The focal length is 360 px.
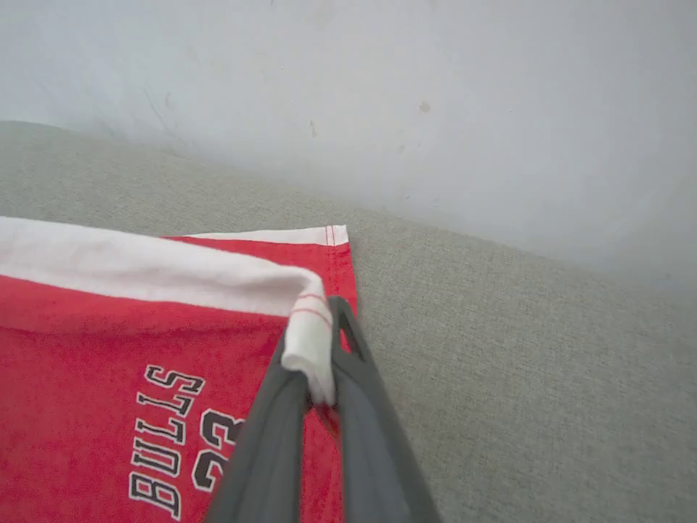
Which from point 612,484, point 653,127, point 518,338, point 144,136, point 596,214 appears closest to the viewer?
point 612,484

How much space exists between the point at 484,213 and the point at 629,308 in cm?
17.4

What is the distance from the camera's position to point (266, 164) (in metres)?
0.484

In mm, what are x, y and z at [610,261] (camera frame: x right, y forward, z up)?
(277, 395, 0)

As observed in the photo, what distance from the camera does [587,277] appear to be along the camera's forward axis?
0.944ft

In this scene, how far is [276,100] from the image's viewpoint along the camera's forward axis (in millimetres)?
402

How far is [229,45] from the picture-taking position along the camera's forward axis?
369 millimetres

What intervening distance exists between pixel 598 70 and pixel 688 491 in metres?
0.275

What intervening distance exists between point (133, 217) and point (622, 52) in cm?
40.6

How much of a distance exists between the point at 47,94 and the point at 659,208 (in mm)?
851

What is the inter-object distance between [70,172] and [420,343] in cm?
39.7

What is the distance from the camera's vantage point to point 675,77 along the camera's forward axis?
0.853ft

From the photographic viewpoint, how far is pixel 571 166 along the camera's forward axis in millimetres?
337

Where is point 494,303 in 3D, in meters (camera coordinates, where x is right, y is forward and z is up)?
(0.102, 0.259, -0.030)

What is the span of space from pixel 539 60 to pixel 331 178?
24.8 cm

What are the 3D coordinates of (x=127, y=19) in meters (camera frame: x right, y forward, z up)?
(-0.258, 0.392, 0.283)

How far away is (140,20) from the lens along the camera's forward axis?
1.265 feet

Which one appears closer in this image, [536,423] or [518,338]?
[536,423]

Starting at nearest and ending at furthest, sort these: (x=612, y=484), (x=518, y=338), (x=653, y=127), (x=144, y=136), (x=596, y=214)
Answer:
(x=612, y=484)
(x=518, y=338)
(x=653, y=127)
(x=596, y=214)
(x=144, y=136)

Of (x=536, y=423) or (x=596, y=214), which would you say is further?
(x=596, y=214)

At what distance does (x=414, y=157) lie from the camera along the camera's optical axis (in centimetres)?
39.1

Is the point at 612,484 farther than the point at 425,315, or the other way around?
the point at 425,315

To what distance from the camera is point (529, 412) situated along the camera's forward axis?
8.13 inches
